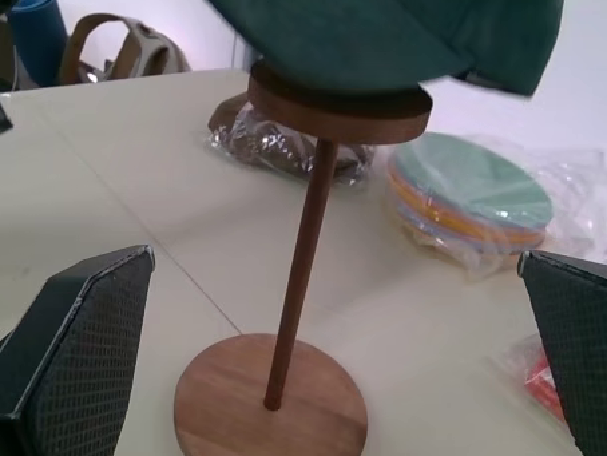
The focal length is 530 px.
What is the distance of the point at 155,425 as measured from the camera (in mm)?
363

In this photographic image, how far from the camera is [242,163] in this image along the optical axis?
2.266ft

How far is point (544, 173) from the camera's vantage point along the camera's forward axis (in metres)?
0.681

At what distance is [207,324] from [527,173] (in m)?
0.421

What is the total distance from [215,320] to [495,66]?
31.2cm

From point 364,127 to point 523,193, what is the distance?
17.91 inches

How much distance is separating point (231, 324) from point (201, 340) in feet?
0.111

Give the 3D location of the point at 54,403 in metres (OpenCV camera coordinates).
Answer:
(-0.029, 0.021, 0.060)

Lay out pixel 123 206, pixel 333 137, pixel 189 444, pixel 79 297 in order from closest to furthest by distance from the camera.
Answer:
pixel 79 297, pixel 333 137, pixel 189 444, pixel 123 206

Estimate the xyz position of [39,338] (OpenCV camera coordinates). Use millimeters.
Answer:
(-33, 14, 63)

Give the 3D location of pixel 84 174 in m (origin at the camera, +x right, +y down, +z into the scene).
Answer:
(-0.250, -0.061, 0.590)

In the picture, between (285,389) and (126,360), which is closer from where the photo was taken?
(126,360)

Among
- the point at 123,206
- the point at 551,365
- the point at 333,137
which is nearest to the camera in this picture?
the point at 551,365

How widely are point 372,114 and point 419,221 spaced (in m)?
0.399

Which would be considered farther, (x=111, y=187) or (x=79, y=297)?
(x=111, y=187)

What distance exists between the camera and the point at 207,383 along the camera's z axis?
15.50 inches

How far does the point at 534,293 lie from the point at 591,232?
1.925 ft

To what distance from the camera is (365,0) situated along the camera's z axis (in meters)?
0.207

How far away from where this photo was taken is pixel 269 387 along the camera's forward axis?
1.251 ft

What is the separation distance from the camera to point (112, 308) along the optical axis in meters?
0.077

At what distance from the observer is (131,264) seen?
0.278ft

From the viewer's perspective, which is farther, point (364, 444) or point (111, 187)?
point (111, 187)

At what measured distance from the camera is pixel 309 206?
28.9 centimetres
